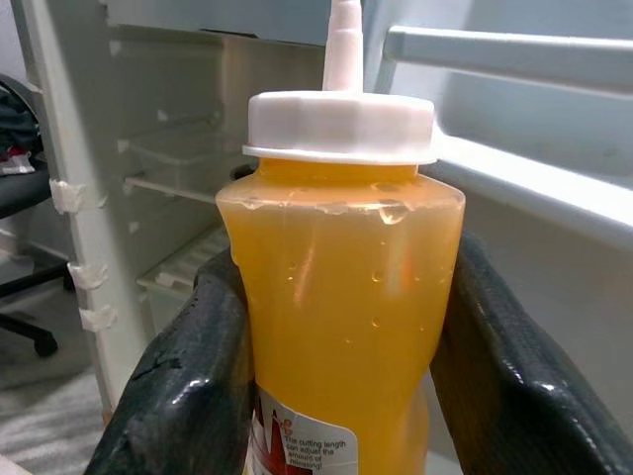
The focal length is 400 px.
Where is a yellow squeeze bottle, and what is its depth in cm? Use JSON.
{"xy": [346, 237], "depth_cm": 5.9}
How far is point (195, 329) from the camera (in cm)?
6.1
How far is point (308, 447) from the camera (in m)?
0.07
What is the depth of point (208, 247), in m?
0.73
